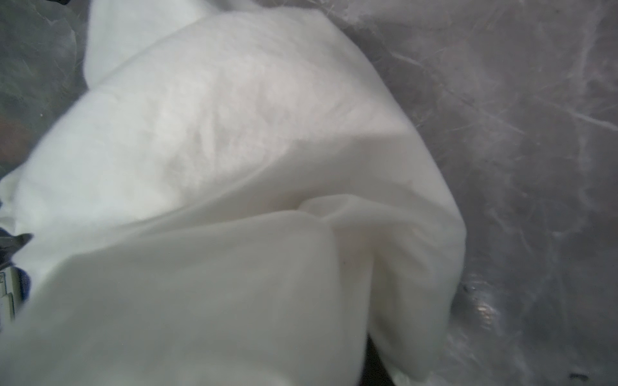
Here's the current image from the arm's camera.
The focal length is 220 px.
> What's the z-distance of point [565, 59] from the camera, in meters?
approx. 0.107 meters
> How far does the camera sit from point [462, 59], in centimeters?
approx. 12.3 centimeters
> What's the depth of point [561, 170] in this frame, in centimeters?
approx. 10.7 centimeters
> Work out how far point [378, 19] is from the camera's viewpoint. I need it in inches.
approx. 5.4 inches
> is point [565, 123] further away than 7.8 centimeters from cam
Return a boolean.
true
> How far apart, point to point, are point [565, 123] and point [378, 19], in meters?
approx. 0.115 meters
